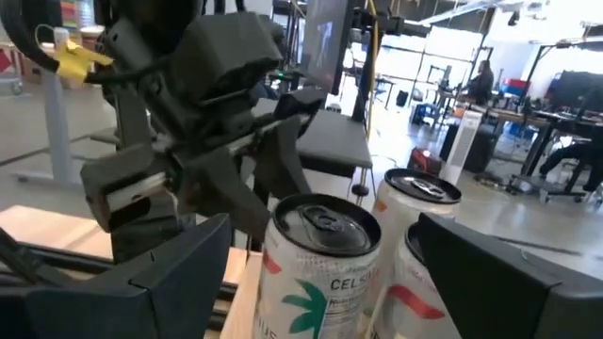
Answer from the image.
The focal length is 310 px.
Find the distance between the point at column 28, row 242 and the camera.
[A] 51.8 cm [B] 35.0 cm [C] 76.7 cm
A

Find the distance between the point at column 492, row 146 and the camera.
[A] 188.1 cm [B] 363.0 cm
B

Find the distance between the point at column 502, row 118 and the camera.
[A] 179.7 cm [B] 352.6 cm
B

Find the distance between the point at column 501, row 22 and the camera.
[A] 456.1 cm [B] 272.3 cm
A

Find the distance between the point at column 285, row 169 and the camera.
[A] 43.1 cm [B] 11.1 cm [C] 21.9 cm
C

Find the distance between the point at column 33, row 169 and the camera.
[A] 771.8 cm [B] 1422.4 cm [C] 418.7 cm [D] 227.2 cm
D

